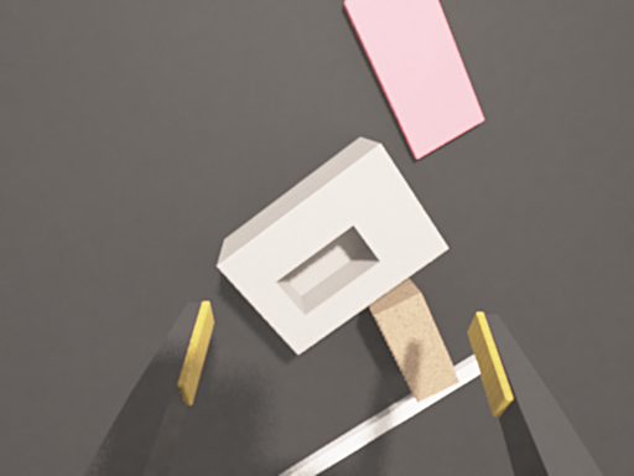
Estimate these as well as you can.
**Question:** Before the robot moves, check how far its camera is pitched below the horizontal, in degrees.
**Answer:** approx. 70°

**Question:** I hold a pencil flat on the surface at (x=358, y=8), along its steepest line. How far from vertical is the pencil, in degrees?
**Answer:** approx. 90°

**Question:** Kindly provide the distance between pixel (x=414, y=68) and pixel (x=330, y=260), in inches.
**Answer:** approx. 3 inches

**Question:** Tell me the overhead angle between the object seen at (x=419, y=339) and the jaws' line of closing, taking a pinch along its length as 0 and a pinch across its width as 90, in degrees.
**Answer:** approx. 62°

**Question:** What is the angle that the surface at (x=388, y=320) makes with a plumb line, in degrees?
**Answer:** approx. 89°

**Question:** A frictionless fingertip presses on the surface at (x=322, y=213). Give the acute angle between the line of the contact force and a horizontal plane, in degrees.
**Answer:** approx. 90°

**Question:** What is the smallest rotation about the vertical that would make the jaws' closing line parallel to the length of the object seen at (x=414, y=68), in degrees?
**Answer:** approx. 59°

